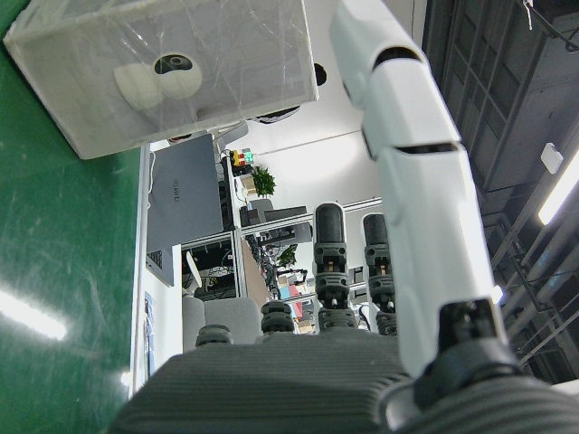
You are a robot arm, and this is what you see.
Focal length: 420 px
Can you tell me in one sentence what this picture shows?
A robotic hand with white and black fingers reaches out in an indoor workspace, with a pale box, a laptop and office clutter around it.
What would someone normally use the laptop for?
It is normally used for computing tasks such as writing, browsing or running programs.
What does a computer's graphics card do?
It processes and produces the images that are shown on the screen.
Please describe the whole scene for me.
The view is tilted sideways and looks along a robotic hand with dark and white fingers. A pale box with a rounded white figure on it sits near a glossy green surface, with an open laptop close by. Behind are desks, chairs, plants and white walls, with bright lights and a dark industrial ceiling to the right.
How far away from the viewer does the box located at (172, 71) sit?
about 253 millimetres
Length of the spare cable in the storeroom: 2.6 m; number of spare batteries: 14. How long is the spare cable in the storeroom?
2.6 m
